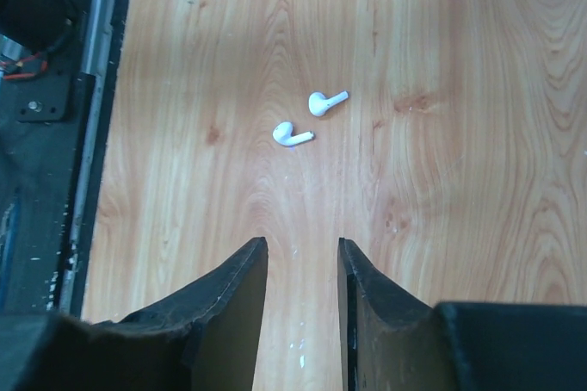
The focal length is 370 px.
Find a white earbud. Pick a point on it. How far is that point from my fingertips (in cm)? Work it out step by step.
Where the fingertips would meet: pixel (297, 249), depth ≈ 14.9 cm
White earbud: pixel (284, 137), depth ≈ 29.5 cm
Ahead = object depth − fingertip depth = 29.5 − 14.9 = 14.6 cm
Right of the fingertips ≈ -1.6 cm
Down from the fingertips ≈ -7.1 cm
Total distance = √(ahead² + right² + down²) = √(14.6² + (-1.6)² + (-7.1)²) = 16.3 cm
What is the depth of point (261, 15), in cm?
32.7
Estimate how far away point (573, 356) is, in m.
0.031
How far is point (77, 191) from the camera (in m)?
0.364
